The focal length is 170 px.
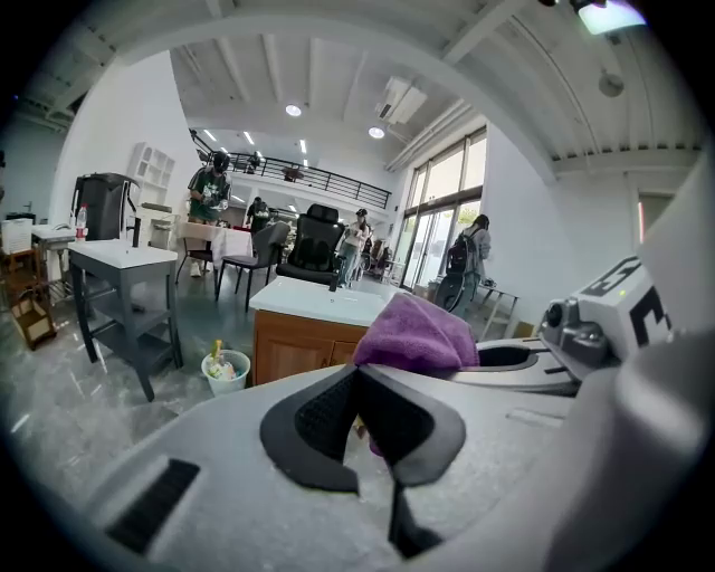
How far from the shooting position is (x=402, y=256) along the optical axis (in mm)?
5116

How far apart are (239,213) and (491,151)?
6.934 m

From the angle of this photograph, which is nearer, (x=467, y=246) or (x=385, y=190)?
(x=467, y=246)

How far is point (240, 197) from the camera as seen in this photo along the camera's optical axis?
468.4 centimetres

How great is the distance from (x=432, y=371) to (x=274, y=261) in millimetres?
1620

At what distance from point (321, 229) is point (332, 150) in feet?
17.108

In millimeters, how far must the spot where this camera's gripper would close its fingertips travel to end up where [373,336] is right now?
19

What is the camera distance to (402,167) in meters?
5.342

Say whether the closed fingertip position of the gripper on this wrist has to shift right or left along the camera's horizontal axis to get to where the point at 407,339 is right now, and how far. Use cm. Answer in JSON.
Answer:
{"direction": "right", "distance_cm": 2.3}

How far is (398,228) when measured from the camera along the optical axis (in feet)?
17.814

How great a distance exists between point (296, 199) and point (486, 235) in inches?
218.85

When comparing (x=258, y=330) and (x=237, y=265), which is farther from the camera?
(x=237, y=265)

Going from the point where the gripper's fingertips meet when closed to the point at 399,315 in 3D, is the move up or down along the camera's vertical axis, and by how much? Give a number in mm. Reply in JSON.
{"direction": "up", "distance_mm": 30}

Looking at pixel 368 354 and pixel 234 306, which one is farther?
pixel 234 306

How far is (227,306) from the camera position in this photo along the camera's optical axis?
129.4 cm

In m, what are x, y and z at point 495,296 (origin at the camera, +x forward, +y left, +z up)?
(1.727, -1.674, -0.165)

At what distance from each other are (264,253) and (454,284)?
1.823 metres

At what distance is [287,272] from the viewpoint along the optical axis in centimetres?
133.4

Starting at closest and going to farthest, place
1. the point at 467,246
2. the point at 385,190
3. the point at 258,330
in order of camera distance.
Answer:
the point at 258,330 → the point at 467,246 → the point at 385,190

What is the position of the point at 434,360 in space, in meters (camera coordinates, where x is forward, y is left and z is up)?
(0.095, -0.047, -0.048)

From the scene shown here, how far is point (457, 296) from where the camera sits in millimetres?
1545

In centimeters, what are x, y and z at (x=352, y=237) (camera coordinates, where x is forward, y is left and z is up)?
(262.2, 9.0, 72.7)

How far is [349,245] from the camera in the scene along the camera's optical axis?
8.710ft

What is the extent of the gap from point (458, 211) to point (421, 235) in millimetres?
1279

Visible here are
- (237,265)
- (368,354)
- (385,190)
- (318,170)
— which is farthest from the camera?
(385,190)

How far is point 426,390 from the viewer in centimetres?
7.0

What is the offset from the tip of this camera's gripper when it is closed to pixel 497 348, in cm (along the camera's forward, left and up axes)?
(0.7, -11.3, -0.3)
